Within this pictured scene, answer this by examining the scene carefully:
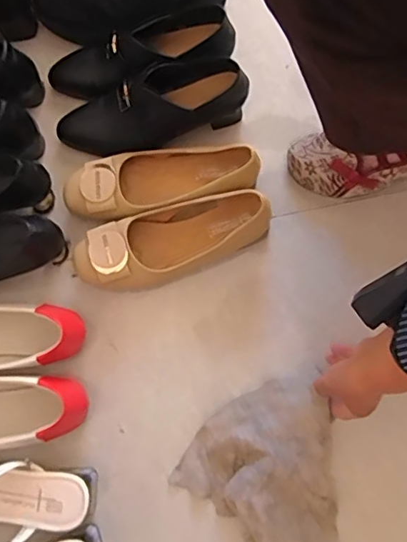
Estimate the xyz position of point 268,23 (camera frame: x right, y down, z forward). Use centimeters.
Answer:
(9.7, -36.7, 75.8)

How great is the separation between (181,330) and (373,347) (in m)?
0.259

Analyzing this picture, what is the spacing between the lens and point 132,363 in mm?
684

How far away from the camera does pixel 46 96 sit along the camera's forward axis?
72.7 cm

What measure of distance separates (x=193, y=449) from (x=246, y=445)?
2.57 inches

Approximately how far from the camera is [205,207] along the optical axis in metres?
0.680

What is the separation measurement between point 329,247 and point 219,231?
152 mm

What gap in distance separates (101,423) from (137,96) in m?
0.390

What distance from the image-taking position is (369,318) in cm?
48.2

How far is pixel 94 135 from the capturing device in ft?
2.240

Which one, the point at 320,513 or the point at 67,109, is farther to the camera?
the point at 67,109

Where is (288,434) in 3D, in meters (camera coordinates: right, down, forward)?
(0.099, 0.182, 0.644)

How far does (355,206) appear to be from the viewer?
0.705 meters

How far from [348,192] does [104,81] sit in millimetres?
346

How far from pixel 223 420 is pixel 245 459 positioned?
1.90 inches

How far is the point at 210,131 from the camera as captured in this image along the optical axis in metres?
0.720

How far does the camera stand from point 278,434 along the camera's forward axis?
0.642 m

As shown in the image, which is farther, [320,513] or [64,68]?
[64,68]

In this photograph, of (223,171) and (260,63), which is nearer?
(223,171)

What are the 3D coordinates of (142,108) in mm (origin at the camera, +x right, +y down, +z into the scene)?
(-73, -199, 639)

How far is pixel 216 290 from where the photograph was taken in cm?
70.5
